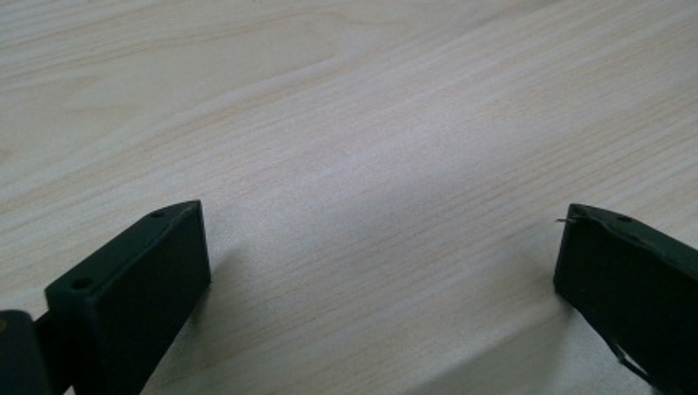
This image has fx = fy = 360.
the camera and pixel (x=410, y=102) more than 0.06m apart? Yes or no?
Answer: yes
